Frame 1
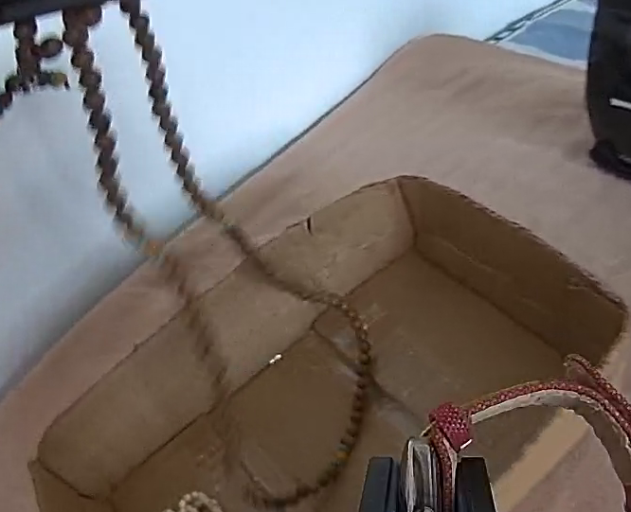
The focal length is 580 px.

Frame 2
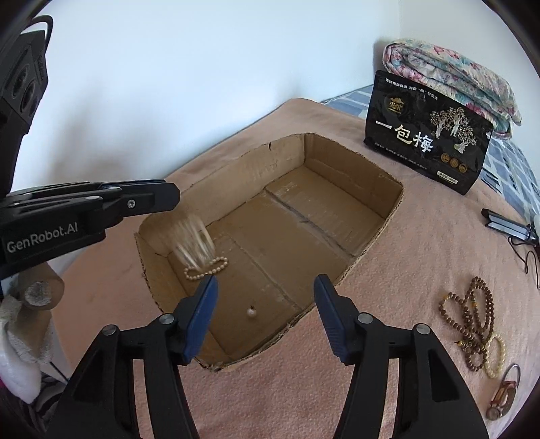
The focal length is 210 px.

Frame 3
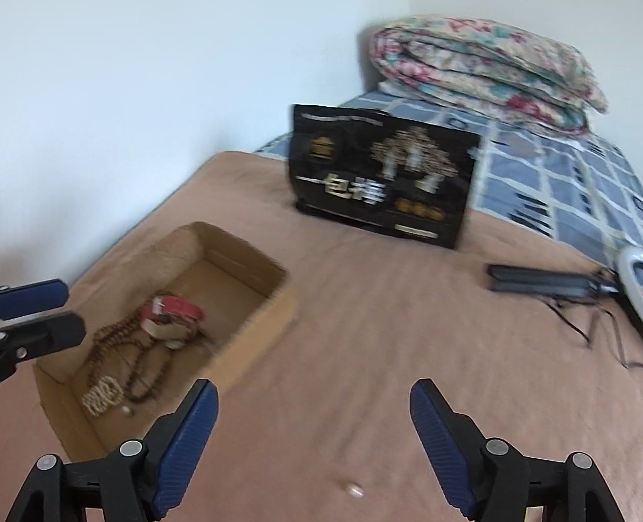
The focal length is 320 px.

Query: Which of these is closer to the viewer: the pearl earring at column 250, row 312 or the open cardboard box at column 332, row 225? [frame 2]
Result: The pearl earring.
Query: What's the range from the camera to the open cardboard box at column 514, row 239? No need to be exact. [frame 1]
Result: 11 inches.
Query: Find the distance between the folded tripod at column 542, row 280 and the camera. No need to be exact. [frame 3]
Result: 12 inches.
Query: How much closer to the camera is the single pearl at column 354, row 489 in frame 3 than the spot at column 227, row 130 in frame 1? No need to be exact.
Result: 11 inches.
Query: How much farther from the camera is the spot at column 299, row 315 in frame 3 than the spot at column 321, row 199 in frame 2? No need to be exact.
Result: 2 inches.
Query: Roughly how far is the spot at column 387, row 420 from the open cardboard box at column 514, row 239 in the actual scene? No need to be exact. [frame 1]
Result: 4 inches.
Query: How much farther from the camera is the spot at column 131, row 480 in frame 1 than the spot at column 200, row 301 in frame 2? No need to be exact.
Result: 8 inches.
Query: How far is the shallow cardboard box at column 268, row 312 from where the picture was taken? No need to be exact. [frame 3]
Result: 10 inches.
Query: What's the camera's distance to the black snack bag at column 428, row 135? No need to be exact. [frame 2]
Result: 10 inches.
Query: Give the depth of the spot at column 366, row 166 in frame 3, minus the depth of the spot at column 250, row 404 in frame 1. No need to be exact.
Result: 2 inches.
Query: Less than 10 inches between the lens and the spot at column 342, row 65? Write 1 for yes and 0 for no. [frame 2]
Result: 0
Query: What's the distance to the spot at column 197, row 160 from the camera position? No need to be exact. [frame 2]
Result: 14 inches.
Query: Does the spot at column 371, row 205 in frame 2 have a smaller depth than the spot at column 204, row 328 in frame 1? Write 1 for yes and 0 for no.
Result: 1
